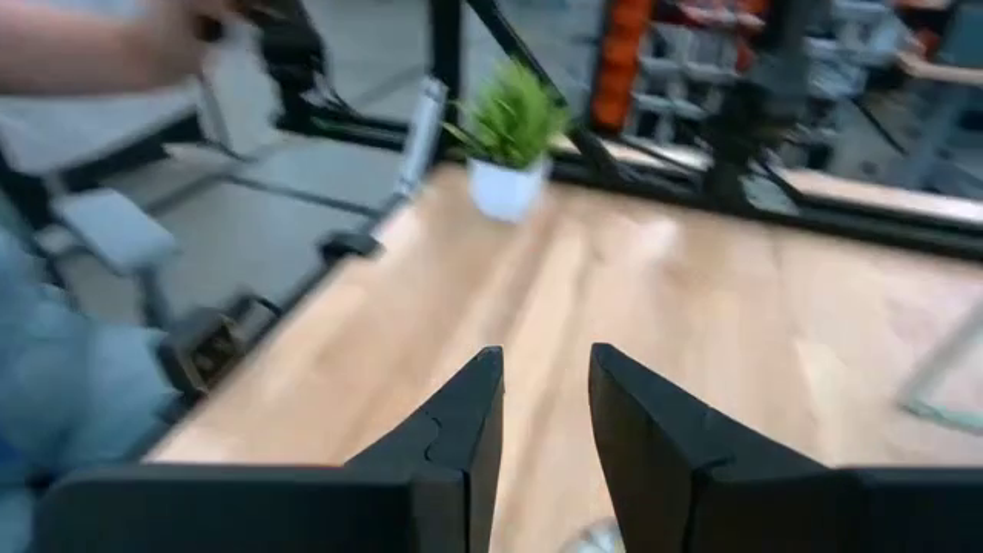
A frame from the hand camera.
- Could you tell me the width of the plant at column 516, row 117 in m?
- My estimate is 0.096 m.
- what depth is the plant at column 516, row 117 at
Use m.
- It's roughly 0.490 m from the lens.
